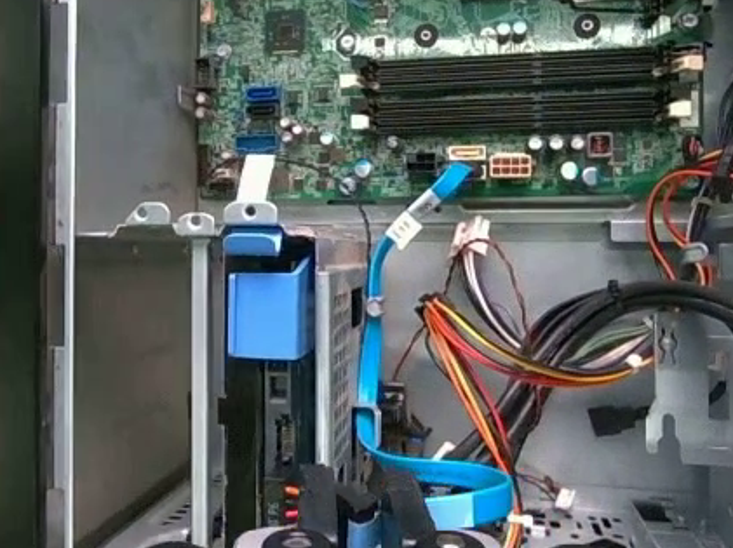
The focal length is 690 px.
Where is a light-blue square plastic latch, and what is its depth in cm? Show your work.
Pixel: (270, 320)
Opposite edges: (269, 274), (269, 359)
Span in the image = 359 - 274 = 85 px
Real span: about 2.6 cm
Depth = focal length * real span / span in the image = 690 * 2.6 / 85 = 21.1 cm
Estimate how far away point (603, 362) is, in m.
0.307
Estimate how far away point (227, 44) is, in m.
0.362
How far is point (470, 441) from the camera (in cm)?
27.4
